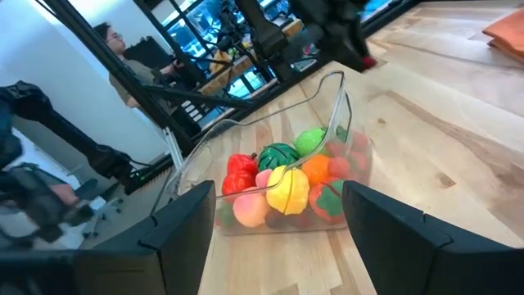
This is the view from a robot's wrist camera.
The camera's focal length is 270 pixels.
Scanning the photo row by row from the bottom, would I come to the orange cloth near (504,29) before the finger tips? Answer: no
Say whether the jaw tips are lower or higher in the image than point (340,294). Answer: higher
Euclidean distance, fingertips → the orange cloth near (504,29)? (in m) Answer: 0.407
